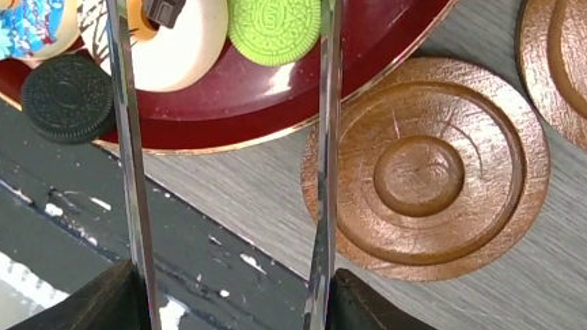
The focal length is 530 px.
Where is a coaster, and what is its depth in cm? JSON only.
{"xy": [445, 150], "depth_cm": 23.9}
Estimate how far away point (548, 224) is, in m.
0.25
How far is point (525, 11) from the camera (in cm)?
20.7
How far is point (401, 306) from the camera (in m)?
0.28
